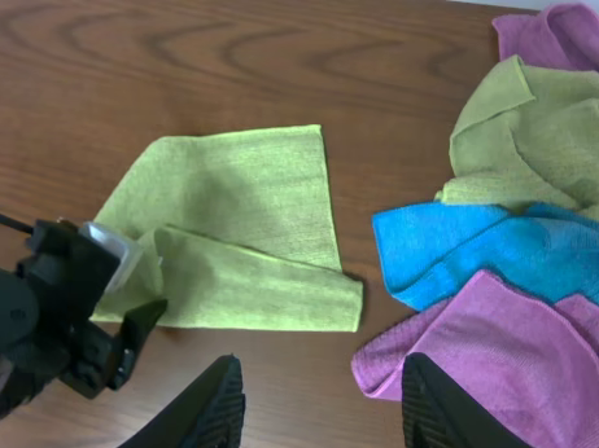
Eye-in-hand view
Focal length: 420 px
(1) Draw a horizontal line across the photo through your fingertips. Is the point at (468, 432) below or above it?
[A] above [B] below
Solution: [B] below
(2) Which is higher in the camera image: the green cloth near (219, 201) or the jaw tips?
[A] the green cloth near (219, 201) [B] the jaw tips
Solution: [A] the green cloth near (219, 201)
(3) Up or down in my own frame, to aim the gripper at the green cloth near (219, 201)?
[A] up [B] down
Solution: [B] down
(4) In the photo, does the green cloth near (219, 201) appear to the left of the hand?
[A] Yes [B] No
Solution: [A] Yes
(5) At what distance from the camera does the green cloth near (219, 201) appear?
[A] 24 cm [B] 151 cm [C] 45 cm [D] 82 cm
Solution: [C] 45 cm
